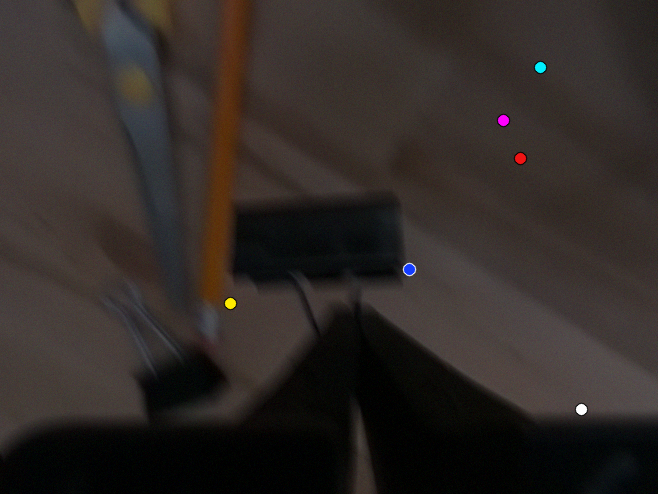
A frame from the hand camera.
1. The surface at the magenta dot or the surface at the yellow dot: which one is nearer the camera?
surface at the magenta dot
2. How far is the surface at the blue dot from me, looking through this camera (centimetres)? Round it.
15
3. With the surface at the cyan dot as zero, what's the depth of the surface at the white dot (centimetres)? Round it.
4
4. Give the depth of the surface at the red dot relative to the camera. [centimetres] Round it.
13
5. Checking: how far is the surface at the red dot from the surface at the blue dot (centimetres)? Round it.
5
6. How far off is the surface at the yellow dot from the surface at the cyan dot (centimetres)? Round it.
12
